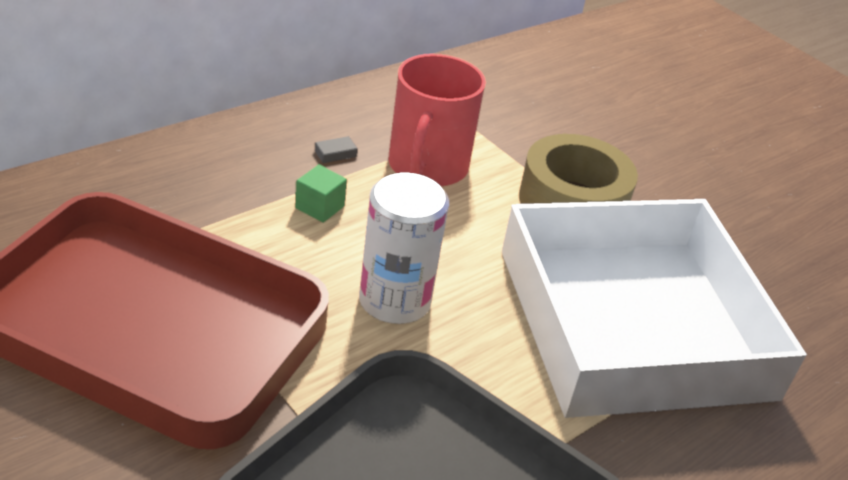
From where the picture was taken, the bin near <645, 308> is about 91.8 cm away.
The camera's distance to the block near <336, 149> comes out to 103.9 cm.
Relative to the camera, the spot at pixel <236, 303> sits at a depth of 85.8 cm.
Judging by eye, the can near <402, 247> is 80.4 cm from the camera.
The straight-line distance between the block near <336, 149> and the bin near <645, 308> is 36.0 cm.
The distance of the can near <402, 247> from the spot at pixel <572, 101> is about 47.2 cm.
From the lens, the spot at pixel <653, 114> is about 119.6 cm away.
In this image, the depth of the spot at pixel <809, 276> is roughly 99.2 cm.
